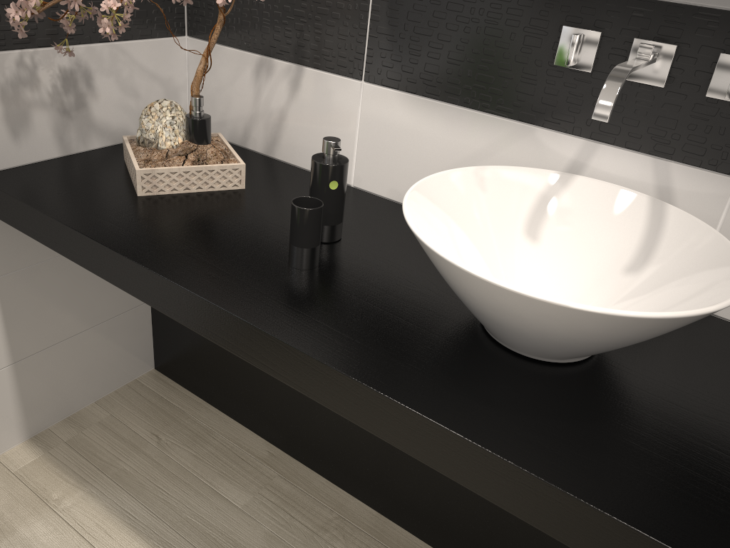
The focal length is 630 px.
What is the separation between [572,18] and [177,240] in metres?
0.92

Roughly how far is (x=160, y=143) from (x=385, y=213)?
590mm

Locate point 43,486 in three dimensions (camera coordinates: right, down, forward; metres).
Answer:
(-0.89, 0.65, 1.76)

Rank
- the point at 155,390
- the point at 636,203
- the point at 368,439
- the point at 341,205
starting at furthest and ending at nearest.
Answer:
the point at 155,390 → the point at 368,439 → the point at 341,205 → the point at 636,203

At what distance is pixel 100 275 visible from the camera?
1.32 metres

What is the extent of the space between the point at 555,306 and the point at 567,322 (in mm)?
49

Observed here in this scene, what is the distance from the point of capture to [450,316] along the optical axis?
117cm

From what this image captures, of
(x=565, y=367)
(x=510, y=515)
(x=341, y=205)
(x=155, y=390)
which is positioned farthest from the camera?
(x=155, y=390)

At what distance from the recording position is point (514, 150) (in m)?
1.41

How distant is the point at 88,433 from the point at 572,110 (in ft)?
5.47

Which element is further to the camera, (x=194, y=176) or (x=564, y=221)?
(x=194, y=176)

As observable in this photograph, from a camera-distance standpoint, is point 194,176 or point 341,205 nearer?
point 341,205

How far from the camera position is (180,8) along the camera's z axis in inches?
71.8

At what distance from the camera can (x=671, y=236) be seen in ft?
3.80

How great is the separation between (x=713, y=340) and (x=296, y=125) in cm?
114

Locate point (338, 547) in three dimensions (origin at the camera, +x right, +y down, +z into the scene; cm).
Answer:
(-7, 78, 168)

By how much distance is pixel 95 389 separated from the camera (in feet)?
6.73

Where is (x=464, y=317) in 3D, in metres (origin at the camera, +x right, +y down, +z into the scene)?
(0.18, 0.12, 1.17)

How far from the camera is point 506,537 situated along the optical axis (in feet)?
5.07

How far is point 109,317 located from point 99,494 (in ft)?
1.74

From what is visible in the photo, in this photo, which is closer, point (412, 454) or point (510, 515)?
point (412, 454)

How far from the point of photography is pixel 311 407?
182cm

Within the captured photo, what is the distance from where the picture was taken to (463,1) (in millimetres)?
1361
